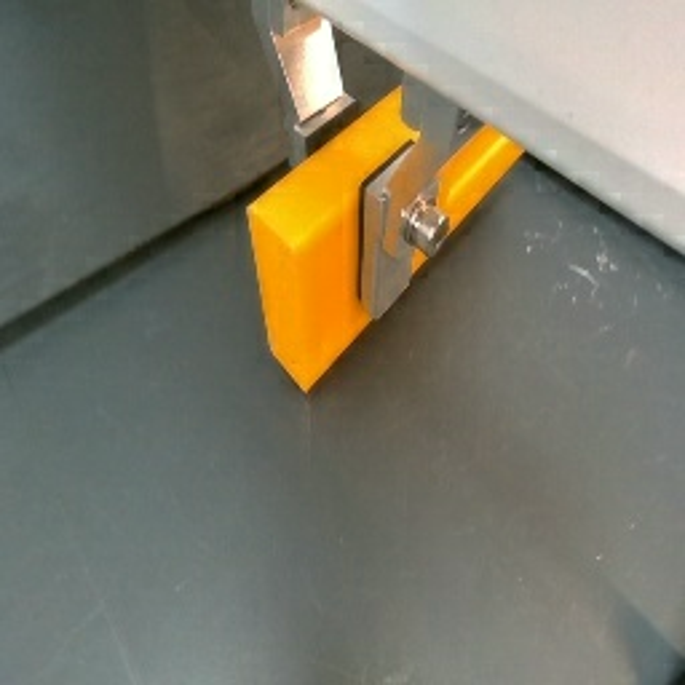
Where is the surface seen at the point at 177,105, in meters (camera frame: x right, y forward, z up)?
(-0.069, 0.183, 0.078)

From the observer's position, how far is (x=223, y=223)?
0.20 metres

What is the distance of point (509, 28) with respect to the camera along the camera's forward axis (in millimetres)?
64

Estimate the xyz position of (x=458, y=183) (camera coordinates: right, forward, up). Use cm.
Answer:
(5.0, 16.7, 4.8)

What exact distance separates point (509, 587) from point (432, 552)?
24 millimetres

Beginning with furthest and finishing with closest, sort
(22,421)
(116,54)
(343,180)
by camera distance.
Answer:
(116,54) > (22,421) > (343,180)

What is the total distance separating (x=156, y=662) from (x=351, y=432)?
0.08 metres

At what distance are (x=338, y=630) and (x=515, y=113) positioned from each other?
105 mm

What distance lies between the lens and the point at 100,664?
11.0 cm

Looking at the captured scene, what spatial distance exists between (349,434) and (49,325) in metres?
0.12

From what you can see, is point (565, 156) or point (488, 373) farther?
point (488, 373)

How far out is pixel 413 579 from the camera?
0.407 ft

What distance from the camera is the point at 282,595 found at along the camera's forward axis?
12.0 cm

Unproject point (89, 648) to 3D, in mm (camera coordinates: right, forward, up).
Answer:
(-66, 112, -62)

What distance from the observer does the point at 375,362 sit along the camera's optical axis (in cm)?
16.3

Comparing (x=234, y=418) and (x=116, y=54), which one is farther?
(x=116, y=54)

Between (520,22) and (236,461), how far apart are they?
0.12m

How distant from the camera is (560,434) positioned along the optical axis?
0.15 m

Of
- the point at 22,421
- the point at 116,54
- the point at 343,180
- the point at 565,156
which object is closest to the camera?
the point at 565,156

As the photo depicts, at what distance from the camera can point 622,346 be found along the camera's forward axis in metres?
0.17

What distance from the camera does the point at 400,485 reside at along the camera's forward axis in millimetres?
139

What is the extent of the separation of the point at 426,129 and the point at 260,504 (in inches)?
3.82

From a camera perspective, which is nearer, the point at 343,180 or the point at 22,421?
the point at 343,180
